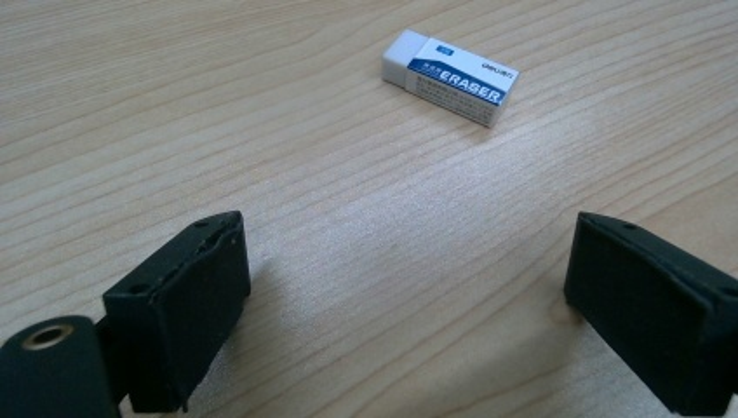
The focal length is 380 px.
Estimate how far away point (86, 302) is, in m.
0.099
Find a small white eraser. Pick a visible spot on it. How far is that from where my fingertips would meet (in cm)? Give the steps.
Where the fingertips would meet: at (401, 234), depth ≈ 11.4 cm
Small white eraser: at (460, 80), depth ≈ 12.1 cm
Forward = object depth - fingertip depth = 12.1 - 11.4 = 0.7 cm
Right of the fingertips ≈ 2.0 cm
Down from the fingertips ≈ -4.9 cm
Straight-line distance = sqrt(forward^2 + right^2 + down^2) = sqrt(0.7^2 + 2.0^2 + (-4.9)^2) = 5.3 cm
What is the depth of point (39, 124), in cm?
12.7
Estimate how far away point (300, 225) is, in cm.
10.9
